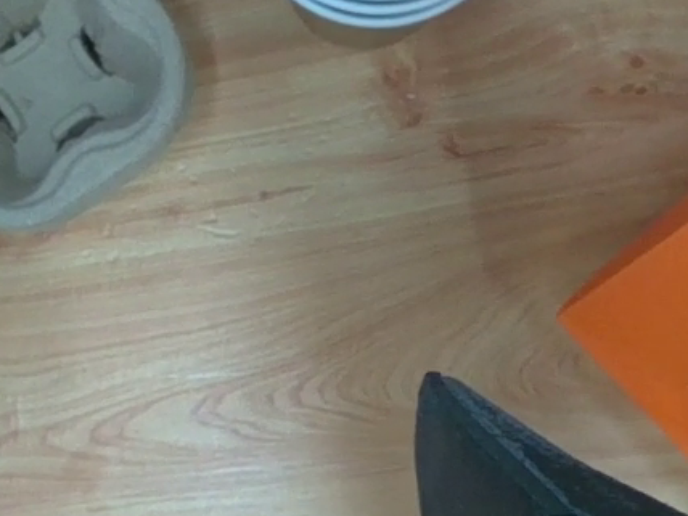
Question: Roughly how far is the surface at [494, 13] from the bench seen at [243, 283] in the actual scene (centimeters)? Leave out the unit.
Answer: 14.7

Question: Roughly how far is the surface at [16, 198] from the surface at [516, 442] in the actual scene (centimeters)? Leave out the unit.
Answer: 29.6

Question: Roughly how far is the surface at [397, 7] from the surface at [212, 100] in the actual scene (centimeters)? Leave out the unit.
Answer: 12.6

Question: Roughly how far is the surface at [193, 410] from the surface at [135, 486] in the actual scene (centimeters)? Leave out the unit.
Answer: 3.9

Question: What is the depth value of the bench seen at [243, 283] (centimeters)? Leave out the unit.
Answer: 42.1

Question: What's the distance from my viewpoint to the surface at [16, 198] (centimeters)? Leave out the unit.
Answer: 37.4

